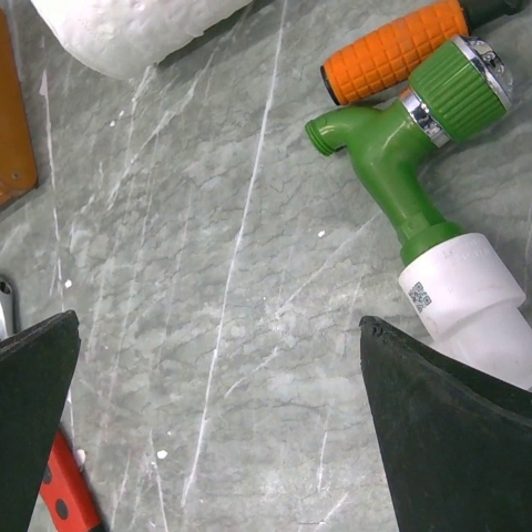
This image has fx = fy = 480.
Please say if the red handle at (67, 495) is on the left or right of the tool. left
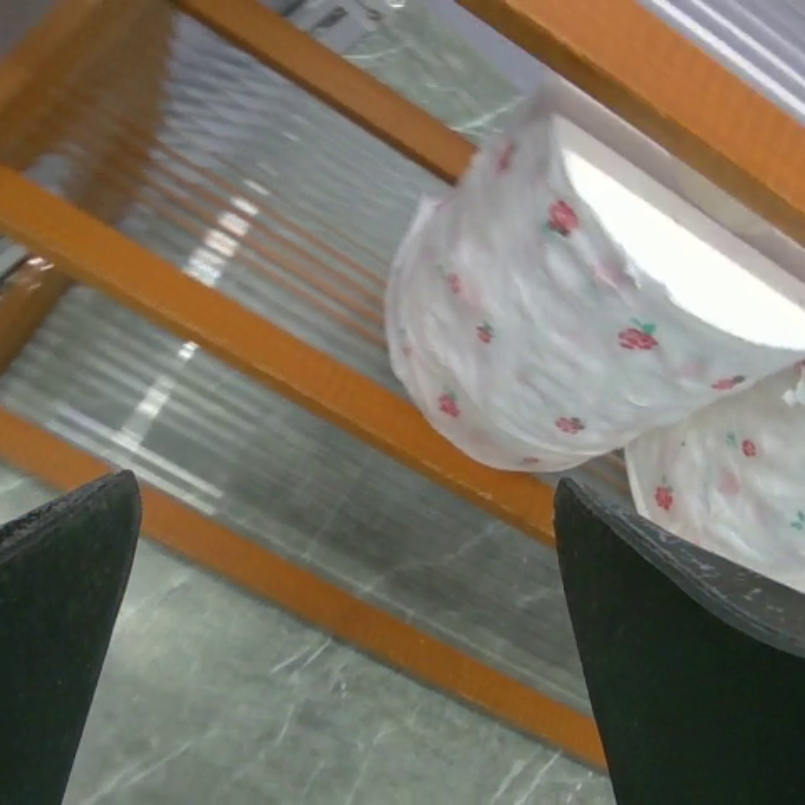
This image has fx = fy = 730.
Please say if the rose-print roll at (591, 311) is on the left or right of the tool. right
